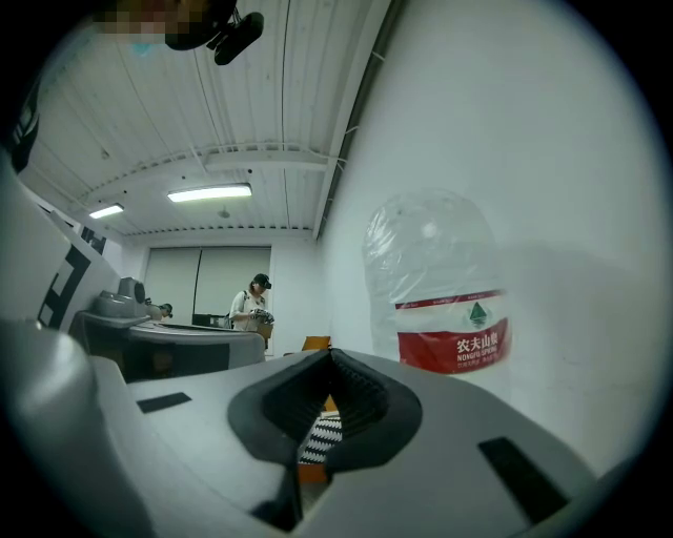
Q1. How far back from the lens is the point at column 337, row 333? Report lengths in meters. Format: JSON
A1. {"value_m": 1.875}

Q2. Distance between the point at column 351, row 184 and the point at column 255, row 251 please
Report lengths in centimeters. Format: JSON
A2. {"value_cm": 264.4}

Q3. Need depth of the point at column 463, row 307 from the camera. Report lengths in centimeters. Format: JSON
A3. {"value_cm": 16.1}

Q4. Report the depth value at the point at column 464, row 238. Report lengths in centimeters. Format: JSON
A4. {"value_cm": 18.1}

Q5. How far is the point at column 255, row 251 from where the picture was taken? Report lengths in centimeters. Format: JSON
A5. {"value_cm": 320.0}

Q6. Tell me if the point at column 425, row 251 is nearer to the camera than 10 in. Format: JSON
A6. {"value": true}

